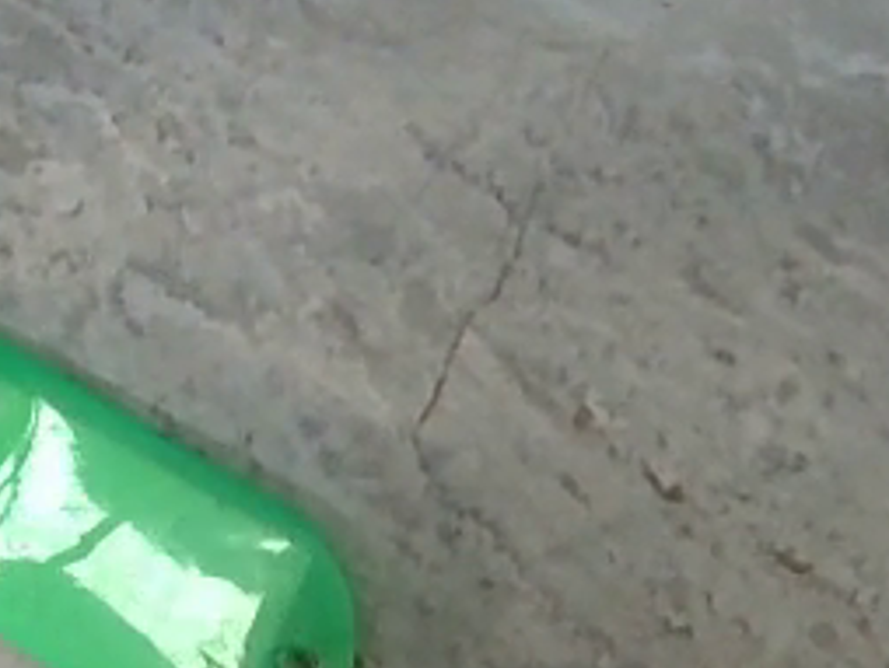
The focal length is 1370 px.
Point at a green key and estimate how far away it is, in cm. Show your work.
Pixel: (1, 480)
Edges: (28, 653), (160, 434)
Span in pixels = √((160 - 28)² + (653 - 434)²) = 256 px
Actual span ≈ 2.2 cm
Depth = focal length × actual span / span in pixels = 1370 × 2.2 / 256 = 11.8 cm
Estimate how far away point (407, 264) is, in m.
0.10
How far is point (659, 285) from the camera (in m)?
0.10
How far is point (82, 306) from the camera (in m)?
0.11
